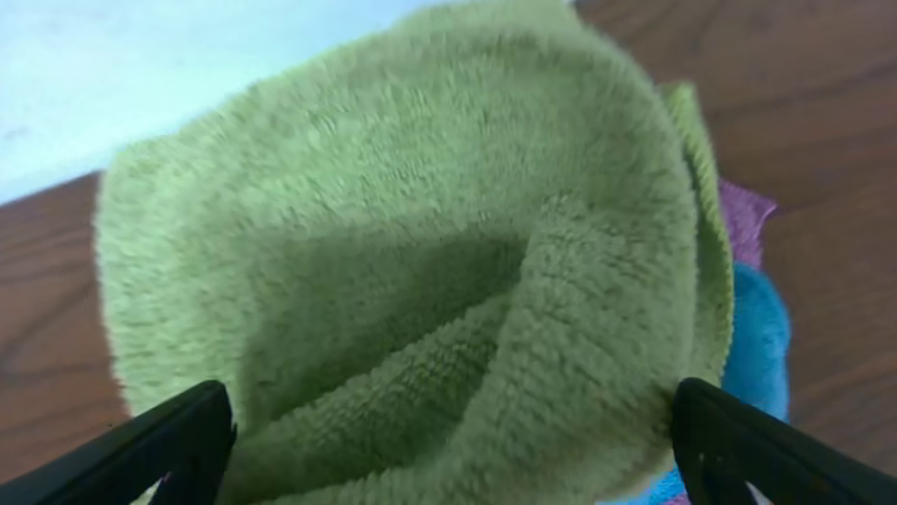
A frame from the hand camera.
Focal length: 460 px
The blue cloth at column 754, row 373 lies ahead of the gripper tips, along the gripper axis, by 0.043 metres.
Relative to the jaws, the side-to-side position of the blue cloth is 0.099 metres right.
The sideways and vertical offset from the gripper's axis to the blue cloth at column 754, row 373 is 0.099 metres right and 0.024 metres down.
